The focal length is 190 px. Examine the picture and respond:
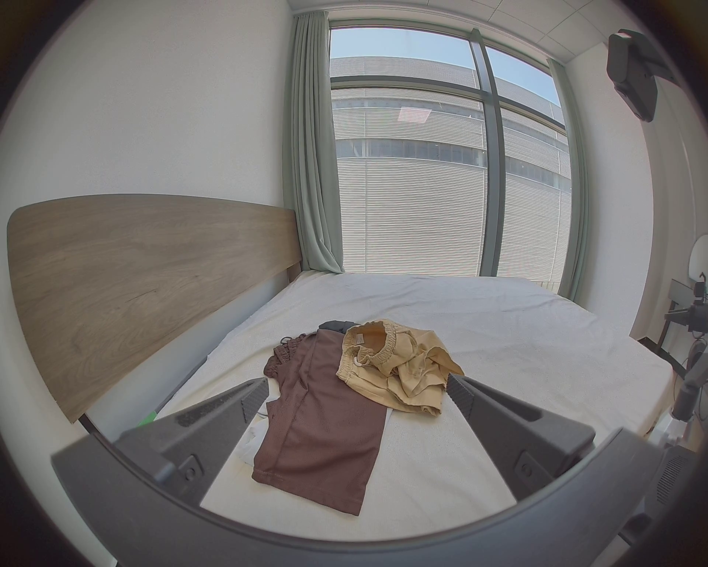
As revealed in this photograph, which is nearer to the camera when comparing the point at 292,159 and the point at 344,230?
the point at 292,159

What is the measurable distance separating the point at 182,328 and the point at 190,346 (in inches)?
3.91

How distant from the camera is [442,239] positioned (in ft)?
4.89

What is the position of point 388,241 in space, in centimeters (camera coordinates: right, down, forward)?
(27.7, -33.7, 150.6)

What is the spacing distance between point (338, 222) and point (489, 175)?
1.36 metres

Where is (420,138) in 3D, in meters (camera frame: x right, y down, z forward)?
(0.544, -1.176, 1.266)

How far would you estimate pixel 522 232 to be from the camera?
4.326 feet

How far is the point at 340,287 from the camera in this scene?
1110 mm

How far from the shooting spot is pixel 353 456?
0.833 ft

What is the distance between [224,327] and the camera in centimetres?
63.9

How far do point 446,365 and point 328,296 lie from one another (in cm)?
65.4

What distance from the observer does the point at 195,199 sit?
18.62 inches

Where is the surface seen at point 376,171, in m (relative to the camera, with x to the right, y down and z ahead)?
(0.180, -0.879, 1.357)

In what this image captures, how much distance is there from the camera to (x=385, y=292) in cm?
104.5

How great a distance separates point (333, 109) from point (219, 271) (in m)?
1.54

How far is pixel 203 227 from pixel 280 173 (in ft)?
2.87

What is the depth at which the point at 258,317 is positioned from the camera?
72.0 cm

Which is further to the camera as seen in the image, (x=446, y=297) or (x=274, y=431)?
(x=446, y=297)

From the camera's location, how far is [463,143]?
49.24 inches

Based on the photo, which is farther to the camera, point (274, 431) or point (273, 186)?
point (273, 186)

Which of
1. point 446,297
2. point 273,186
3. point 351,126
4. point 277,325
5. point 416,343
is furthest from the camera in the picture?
point 351,126

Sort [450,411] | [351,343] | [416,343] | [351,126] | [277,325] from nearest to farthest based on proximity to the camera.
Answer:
[450,411] → [416,343] → [351,343] → [277,325] → [351,126]

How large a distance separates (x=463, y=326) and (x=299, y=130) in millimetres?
1542
